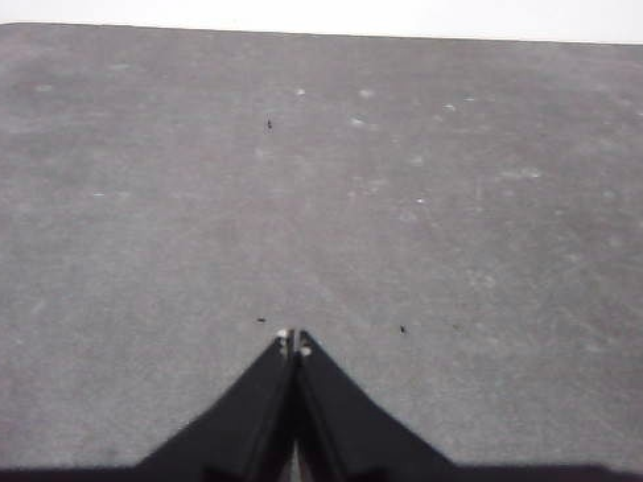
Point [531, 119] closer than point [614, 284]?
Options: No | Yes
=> No
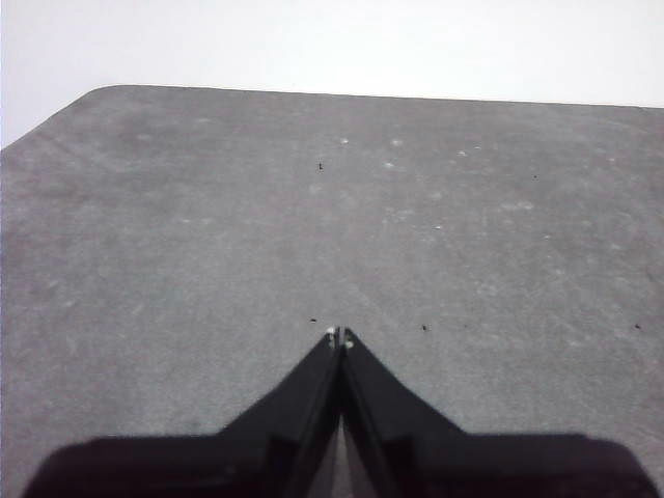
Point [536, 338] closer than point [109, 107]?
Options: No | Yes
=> Yes
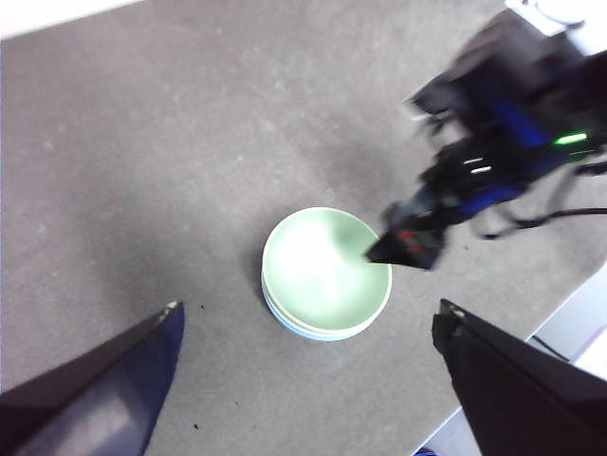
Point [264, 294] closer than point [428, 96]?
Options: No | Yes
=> No
